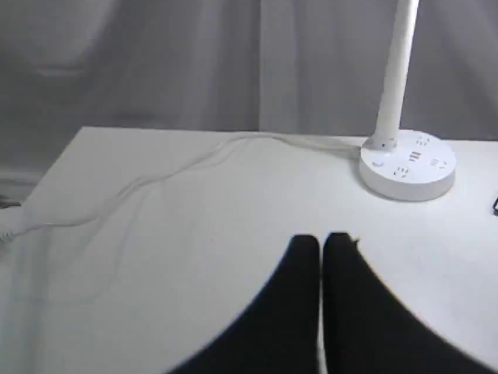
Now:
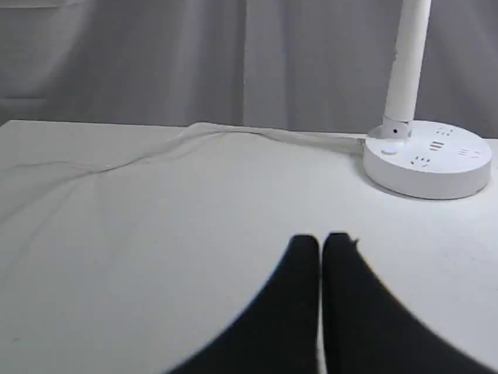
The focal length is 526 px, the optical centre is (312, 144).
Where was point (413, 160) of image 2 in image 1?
[396, 171]
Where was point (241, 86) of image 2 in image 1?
[256, 58]
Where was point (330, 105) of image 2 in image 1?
[336, 75]
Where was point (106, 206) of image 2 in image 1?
[171, 209]
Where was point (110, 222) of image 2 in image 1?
[176, 223]
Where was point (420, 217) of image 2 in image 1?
[397, 217]
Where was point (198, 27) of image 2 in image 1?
[217, 6]
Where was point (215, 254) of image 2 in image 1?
[252, 250]
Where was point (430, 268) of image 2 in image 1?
[401, 260]
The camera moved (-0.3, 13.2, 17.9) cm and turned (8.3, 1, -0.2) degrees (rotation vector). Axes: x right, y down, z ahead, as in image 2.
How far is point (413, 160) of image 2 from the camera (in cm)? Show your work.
In image 1: (396, 171)
Lens distortion: small
Without the rotation = (396, 171) rotated by (-8.3, -1, 0.2) degrees = (388, 249)
Shift in y = 249 - 160 = 89 px
Pixels from centre = 249 - 144 = 105 px
Depth = (focal length · move down - pixels from centre · move ahead) / shift = (526 · 13.2 - 105 · 17.9) / 89 = (6943.2 - 1879.5) / 89 = 5063.7 / 89 = 56.9 cm
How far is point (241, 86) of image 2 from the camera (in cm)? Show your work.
In image 1: (256, 58)
Lens distortion: small
Without the rotation = (256, 58) rotated by (-8.3, -1, 0.2) degrees = (248, 135)
Shift in y = 135 - 86 = 49 px
Pixels from centre = 135 - 144 = -9 px
Depth = (focal length · move down - pixels from centre · move ahead) / shift = (526 · 13.2 - (-9) · 17.9) / 49 = (6943.2 - (-161.1)) / 49 = 7104.3 / 49 = 145.0 cm
